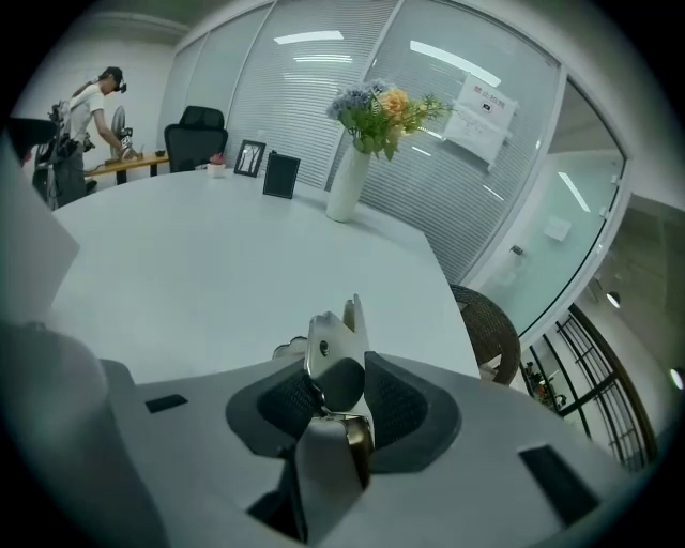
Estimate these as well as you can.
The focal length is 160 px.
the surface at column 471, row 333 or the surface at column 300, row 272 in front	The surface at column 300, row 272
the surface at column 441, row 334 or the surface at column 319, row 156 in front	The surface at column 441, row 334
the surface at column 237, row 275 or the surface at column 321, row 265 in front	The surface at column 237, row 275
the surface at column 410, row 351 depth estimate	15.0 centimeters
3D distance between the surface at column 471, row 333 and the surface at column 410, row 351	68.2 centimeters
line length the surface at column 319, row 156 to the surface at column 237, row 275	100.8 centimeters
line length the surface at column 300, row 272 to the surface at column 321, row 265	3.6 centimeters
